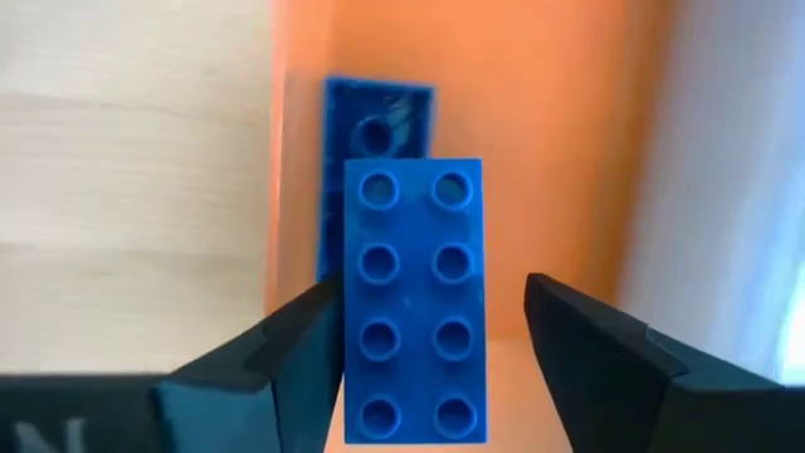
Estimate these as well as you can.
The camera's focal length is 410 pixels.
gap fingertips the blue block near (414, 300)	0.8 inches.
